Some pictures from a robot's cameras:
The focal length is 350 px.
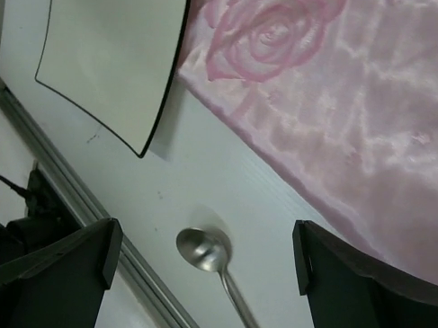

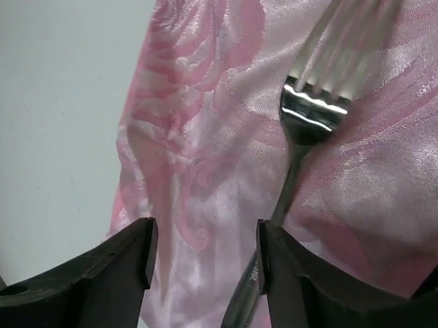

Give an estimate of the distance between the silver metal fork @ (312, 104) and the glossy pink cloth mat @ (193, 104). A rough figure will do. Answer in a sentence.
The 3D distance between the silver metal fork @ (312, 104) and the glossy pink cloth mat @ (193, 104) comes to 7 centimeters.
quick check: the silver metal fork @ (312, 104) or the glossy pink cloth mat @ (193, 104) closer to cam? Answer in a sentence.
Between the silver metal fork @ (312, 104) and the glossy pink cloth mat @ (193, 104), the lens is nearest to the silver metal fork.
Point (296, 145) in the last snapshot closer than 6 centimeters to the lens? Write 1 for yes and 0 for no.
0
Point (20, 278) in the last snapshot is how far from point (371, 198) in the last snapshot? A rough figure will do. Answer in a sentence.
The estimated distance from point (20, 278) in the last snapshot to point (371, 198) in the last snapshot is 43 centimeters.
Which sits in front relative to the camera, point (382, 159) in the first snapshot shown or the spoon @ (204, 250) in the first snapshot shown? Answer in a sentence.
Comparing point (382, 159) in the first snapshot shown with the spoon @ (204, 250) in the first snapshot shown, the nearer to the camera is point (382, 159) in the first snapshot shown.
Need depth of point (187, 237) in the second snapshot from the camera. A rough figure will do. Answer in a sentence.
The z-distance from the camera to point (187, 237) in the second snapshot is 20 centimeters.
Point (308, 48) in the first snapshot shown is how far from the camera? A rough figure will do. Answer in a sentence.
The picture puts point (308, 48) in the first snapshot shown at a depth of 23 centimeters.
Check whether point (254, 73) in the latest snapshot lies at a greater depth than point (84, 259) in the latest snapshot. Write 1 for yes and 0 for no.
1
